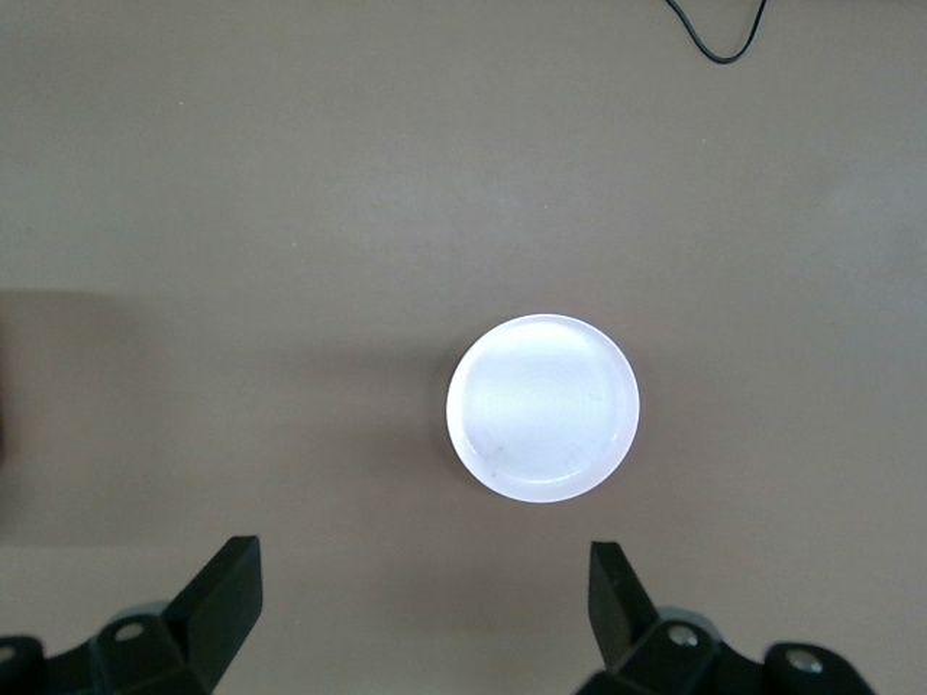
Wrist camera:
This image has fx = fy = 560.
- the white plate at column 542, row 394 camera depth (cm): 55
- the white plate at column 542, row 394 lateral offset from jaws (cm; positive means right): 9
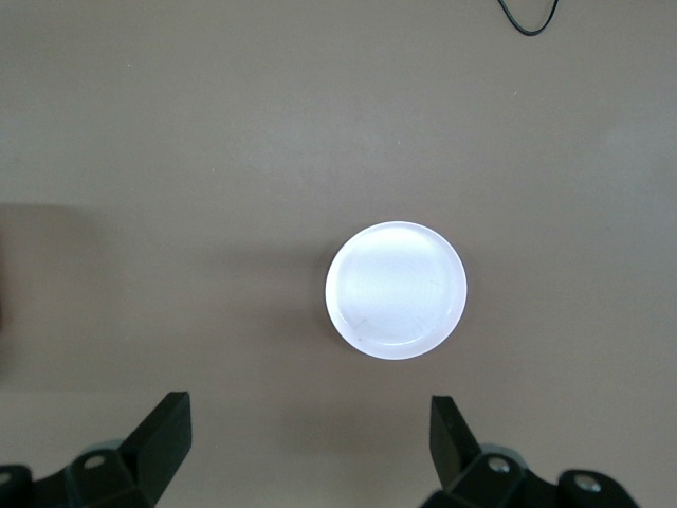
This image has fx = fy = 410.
- the white plate at column 396, row 290 camera depth (cm): 55
- the white plate at column 396, row 290 lateral offset from jaws (cm; positive means right): 9
